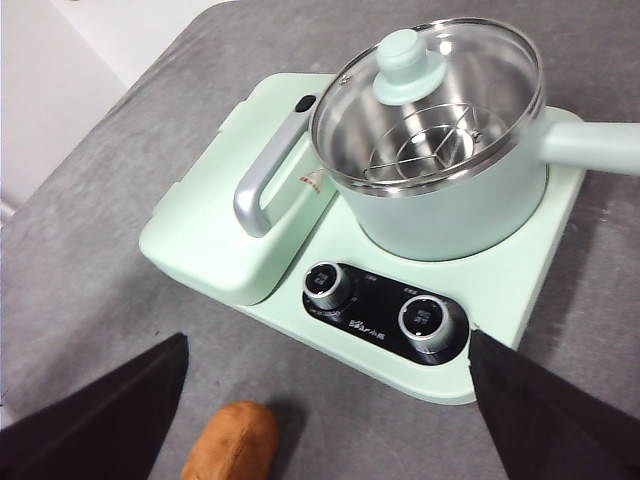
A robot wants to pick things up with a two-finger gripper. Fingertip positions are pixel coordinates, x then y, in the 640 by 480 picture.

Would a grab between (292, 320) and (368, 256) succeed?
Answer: No

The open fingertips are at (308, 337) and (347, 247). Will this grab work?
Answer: No

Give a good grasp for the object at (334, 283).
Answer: [[295, 272], [370, 306]]

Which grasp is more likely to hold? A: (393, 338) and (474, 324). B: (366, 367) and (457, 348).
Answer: A

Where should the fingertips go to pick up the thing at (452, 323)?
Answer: [[392, 327], [473, 323]]

